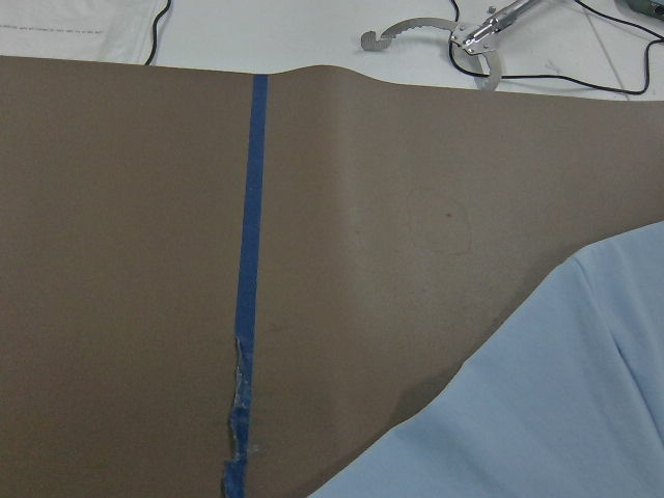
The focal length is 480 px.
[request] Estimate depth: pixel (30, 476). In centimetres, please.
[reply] 20.2cm or so.
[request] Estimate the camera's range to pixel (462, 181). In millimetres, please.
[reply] The camera is 316mm from pixel (462, 181).
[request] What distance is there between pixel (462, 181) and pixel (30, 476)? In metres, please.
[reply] Best guess: 0.279m.
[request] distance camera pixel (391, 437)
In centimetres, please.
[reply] Its depth is about 22.8cm.
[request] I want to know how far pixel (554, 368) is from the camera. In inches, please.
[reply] Its depth is about 10.1in.
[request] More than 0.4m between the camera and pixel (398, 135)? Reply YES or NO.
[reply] NO
